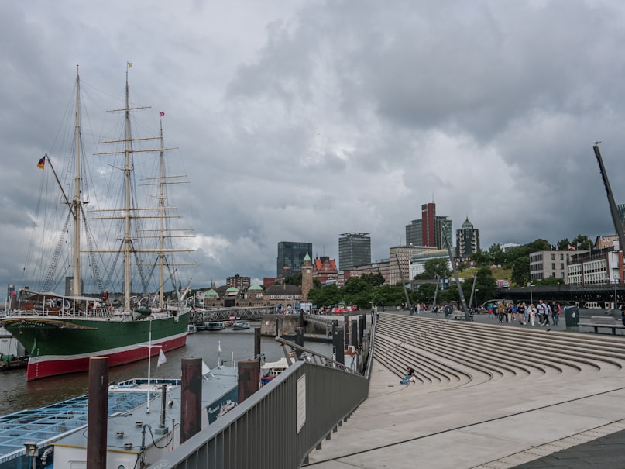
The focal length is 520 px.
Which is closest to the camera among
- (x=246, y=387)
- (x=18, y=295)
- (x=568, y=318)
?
(x=246, y=387)

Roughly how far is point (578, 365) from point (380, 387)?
9994 millimetres

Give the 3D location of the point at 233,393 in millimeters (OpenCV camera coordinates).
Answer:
(-3187, 6408, 20979)

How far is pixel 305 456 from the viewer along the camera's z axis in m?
6.40

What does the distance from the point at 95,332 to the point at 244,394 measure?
45.1m

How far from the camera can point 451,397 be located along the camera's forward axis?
518 inches

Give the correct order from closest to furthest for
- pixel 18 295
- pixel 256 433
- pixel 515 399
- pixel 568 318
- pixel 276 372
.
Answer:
pixel 256 433, pixel 515 399, pixel 568 318, pixel 276 372, pixel 18 295

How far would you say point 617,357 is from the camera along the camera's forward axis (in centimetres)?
1718

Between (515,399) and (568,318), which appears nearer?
(515,399)

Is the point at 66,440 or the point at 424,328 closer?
the point at 66,440

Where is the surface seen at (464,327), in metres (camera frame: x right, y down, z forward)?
(10.90, 6.69, 37.61)

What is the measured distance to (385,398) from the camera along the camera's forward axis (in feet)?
58.2

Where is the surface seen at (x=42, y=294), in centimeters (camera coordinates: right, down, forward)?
(-2502, 561, 4802)

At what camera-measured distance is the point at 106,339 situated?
5020 cm

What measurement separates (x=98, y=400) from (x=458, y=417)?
24.6ft

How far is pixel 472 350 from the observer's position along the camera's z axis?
28.7m

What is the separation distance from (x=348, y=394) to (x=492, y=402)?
308 centimetres

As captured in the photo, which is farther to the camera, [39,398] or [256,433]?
[39,398]

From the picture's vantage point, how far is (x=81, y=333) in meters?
46.8

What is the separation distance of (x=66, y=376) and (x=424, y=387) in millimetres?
34713

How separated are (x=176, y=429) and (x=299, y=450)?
11.0 meters

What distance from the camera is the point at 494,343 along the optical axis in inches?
1110

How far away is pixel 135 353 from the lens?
55818 millimetres
